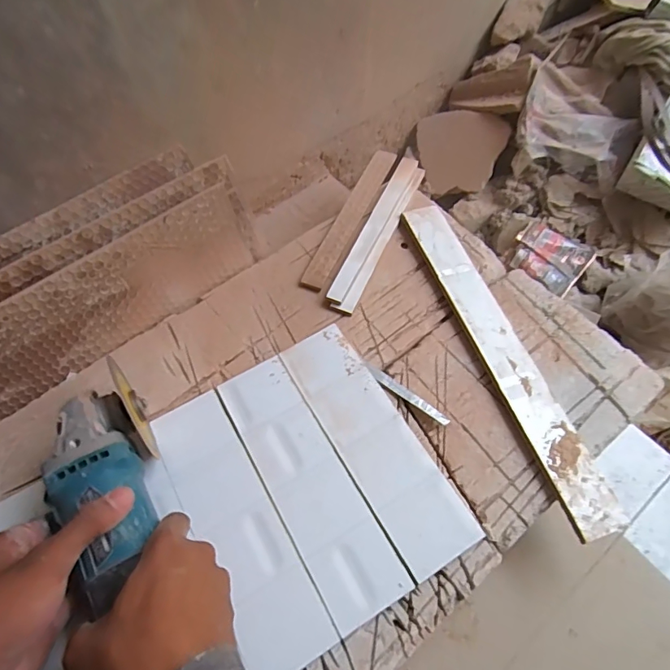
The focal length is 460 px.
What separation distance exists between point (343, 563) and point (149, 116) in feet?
1.581

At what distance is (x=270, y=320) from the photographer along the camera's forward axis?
20.34 inches

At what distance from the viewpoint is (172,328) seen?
0.518 m

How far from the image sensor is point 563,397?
0.463 metres

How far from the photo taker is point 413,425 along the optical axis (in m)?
0.456

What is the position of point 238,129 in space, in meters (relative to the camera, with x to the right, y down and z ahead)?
(-0.120, -0.255, 0.573)

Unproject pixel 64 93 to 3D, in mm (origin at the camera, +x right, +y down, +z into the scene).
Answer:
(-249, -222, 424)

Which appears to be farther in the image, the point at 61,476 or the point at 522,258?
the point at 522,258

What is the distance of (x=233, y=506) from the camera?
413mm

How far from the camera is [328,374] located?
471mm

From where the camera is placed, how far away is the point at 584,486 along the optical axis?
412mm

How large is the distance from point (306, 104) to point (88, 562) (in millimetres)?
567

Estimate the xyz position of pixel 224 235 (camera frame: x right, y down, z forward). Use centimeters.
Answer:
(-12.5, -11.2, 52.0)

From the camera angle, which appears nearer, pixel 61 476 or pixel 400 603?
pixel 61 476

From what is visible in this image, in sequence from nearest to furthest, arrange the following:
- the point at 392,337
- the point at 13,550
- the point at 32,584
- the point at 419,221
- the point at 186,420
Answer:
the point at 32,584 < the point at 13,550 < the point at 186,420 < the point at 392,337 < the point at 419,221

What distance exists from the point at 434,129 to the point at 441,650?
0.732 m

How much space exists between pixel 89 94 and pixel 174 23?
0.348 ft

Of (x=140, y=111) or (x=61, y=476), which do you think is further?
(x=140, y=111)

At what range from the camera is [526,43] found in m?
0.752

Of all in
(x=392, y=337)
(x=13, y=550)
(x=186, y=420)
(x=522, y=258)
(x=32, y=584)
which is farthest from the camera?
(x=522, y=258)

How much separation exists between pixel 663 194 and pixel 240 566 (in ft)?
2.375

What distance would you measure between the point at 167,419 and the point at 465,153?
607mm

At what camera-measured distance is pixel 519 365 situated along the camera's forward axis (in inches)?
18.53
